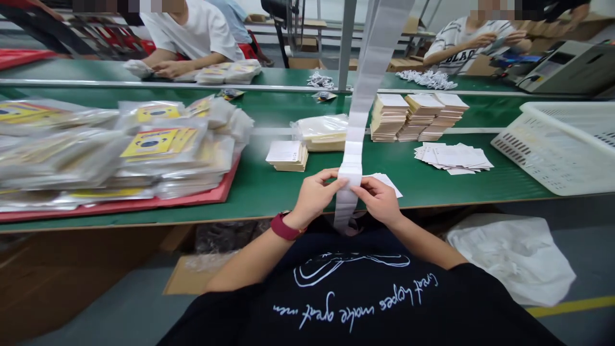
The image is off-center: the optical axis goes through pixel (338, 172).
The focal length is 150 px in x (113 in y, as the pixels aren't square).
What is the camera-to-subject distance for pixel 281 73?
1113mm

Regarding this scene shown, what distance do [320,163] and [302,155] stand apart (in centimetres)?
6.4

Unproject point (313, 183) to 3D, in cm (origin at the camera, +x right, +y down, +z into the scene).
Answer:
(-4.1, 2.5, 25.0)

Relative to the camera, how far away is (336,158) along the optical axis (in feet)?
1.477

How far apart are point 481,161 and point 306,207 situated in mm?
541

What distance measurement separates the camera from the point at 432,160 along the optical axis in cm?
45.2

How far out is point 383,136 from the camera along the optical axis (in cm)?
49.0

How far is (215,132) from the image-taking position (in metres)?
0.360

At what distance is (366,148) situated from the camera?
1.686 ft

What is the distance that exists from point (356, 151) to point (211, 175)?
317mm

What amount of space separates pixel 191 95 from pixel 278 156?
2.896 ft

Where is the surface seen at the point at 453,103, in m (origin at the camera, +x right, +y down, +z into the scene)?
(0.322, -0.256, 0.419)

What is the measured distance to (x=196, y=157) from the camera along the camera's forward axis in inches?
11.58

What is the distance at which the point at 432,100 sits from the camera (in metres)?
0.418

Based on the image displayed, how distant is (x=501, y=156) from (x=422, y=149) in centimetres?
27.5

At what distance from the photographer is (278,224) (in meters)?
0.243

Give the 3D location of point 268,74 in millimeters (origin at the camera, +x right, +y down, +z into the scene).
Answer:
(-446, -840, 971)

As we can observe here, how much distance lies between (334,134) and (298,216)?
279 millimetres
